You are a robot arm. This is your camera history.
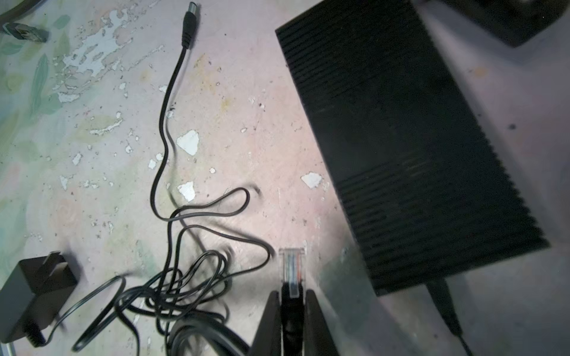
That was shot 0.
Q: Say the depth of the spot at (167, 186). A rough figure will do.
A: 6 inches
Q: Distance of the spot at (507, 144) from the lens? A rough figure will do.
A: 4 inches
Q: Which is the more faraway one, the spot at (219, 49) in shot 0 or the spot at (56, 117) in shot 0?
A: the spot at (56, 117) in shot 0
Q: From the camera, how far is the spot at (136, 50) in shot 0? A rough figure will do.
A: 7 inches
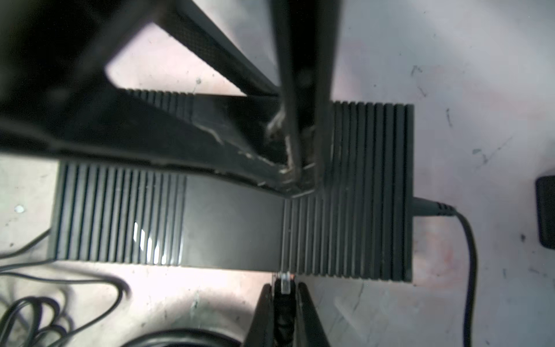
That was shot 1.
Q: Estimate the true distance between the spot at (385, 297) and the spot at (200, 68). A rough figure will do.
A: 6 inches
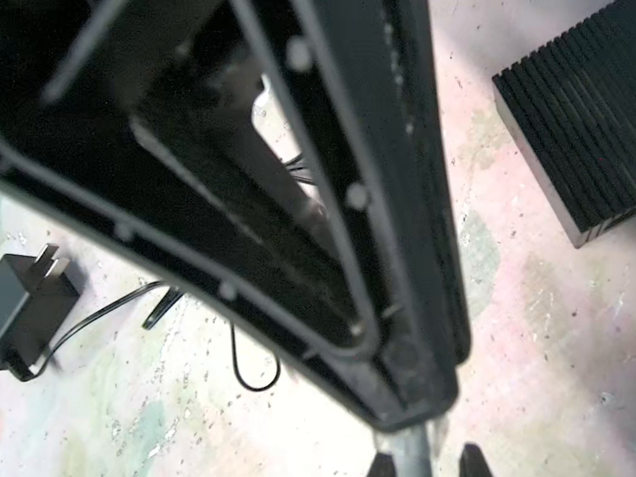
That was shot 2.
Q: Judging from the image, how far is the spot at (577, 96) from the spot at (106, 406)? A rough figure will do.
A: 11 inches
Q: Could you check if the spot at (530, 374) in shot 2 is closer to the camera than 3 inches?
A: nope
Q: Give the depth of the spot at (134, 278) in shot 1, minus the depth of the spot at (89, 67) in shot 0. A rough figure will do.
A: -4 inches
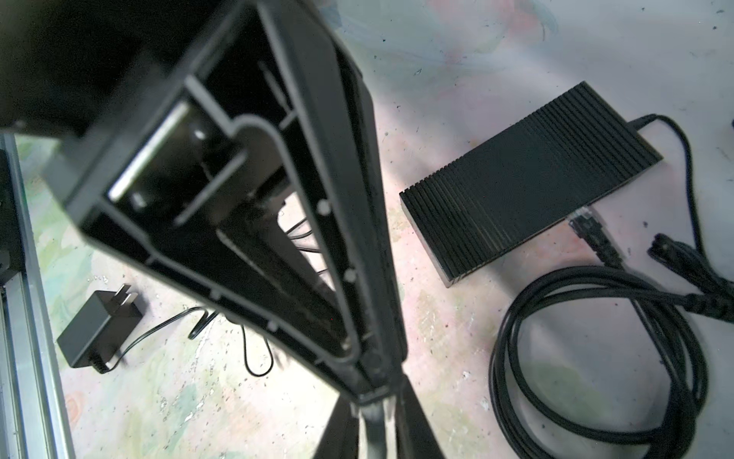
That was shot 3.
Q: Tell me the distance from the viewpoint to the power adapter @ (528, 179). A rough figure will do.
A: 7 inches
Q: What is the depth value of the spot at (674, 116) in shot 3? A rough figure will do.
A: 7 inches
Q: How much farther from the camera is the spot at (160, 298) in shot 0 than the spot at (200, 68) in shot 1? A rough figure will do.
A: 1 inch
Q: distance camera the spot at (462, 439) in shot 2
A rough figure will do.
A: 6 inches
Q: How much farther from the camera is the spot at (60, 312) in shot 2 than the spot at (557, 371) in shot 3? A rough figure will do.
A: 5 inches
